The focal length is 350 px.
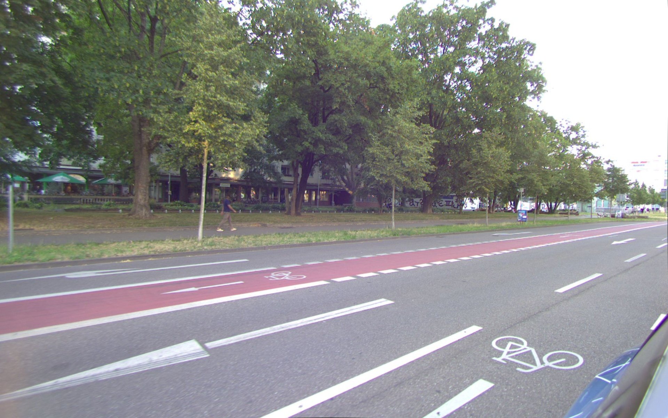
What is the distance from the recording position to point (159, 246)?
10535 millimetres

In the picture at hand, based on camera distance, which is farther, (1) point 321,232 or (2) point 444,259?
(1) point 321,232

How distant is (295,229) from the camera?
17416 millimetres

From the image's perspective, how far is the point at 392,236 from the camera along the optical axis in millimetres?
15856

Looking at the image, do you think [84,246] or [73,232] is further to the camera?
[73,232]

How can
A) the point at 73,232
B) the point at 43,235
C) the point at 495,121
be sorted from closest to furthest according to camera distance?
the point at 43,235, the point at 73,232, the point at 495,121

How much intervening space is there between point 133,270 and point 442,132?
75.7ft

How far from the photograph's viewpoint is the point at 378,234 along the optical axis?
51.6 ft

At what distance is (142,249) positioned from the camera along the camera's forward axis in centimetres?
986

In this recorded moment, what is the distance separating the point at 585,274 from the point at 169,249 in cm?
1070

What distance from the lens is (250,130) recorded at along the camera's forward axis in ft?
39.3

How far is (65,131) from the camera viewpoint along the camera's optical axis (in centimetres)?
1571

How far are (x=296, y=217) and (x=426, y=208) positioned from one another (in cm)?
1581

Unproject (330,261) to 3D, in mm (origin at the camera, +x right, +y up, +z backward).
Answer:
(28, -1428, -9150)

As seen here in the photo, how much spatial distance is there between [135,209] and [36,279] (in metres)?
11.3

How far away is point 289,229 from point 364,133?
6334mm

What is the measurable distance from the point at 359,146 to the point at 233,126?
13209 mm

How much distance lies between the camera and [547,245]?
13.6m

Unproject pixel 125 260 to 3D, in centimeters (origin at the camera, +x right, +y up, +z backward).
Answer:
(-528, -137, -893)

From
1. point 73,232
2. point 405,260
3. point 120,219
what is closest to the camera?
point 405,260

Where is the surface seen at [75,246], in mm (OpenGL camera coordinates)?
(-7367, -1165, -10028)

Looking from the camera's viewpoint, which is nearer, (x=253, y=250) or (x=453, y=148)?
(x=253, y=250)

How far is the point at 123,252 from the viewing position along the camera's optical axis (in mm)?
9446
